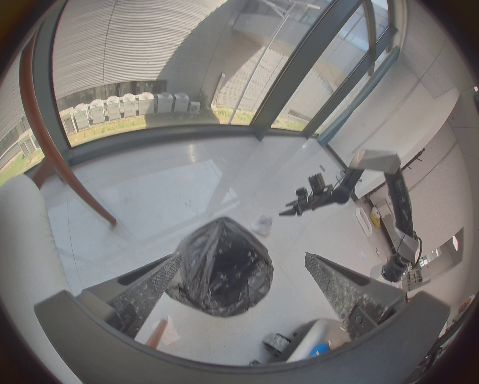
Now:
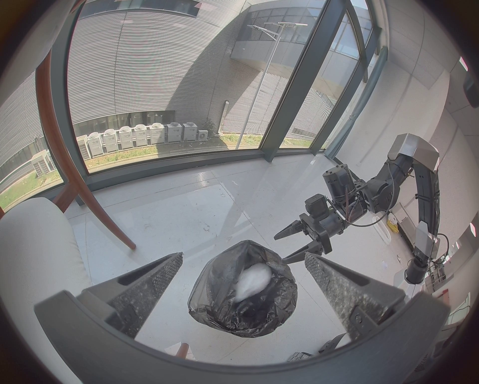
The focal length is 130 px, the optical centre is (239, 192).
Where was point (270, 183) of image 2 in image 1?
[259, 163]
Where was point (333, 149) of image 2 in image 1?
[326, 135]
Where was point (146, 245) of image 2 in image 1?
[126, 219]
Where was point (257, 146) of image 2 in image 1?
[248, 123]
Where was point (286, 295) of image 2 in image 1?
[260, 276]
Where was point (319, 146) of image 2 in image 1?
[312, 131]
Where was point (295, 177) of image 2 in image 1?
[286, 160]
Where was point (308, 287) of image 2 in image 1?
[286, 268]
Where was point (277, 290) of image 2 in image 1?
[252, 269]
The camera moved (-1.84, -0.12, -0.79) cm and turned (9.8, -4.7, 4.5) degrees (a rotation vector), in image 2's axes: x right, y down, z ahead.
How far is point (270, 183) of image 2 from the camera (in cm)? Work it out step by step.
In image 1: (259, 163)
Lens distortion: small
With the camera's turn undone = (259, 163) rotated by (-9.8, 4.7, -4.5) degrees = (268, 184)
Parallax in x = 268 - 270 = -2 px, too small to triangulate
Estimated depth ~ 102.9 cm
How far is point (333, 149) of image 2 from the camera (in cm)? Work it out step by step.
In image 1: (326, 135)
Lens distortion: too large to triangulate
Estimated depth ~ 251.2 cm
